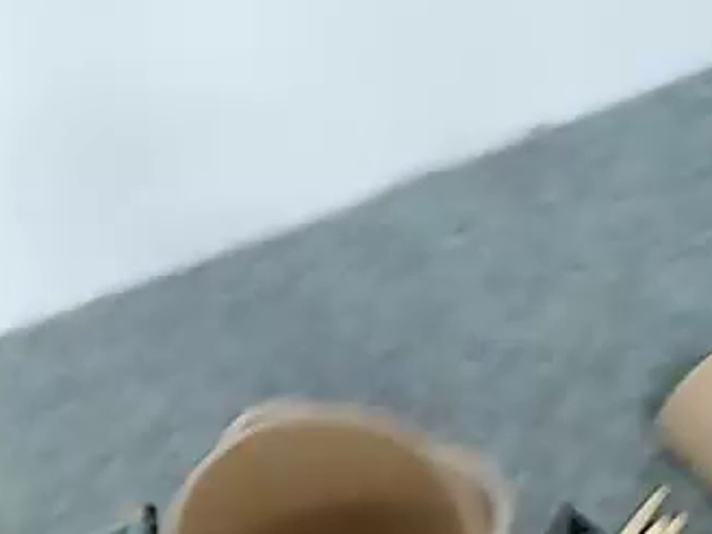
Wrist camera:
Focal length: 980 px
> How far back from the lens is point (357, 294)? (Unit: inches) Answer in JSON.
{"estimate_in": 20.9}
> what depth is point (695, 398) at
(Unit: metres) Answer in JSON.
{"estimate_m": 0.460}
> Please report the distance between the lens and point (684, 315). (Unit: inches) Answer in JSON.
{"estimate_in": 20.6}
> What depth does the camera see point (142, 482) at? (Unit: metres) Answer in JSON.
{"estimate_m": 0.458}
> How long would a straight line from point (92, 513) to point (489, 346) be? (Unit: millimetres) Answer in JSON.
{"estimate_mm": 216}
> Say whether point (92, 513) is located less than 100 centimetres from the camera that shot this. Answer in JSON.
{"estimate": true}
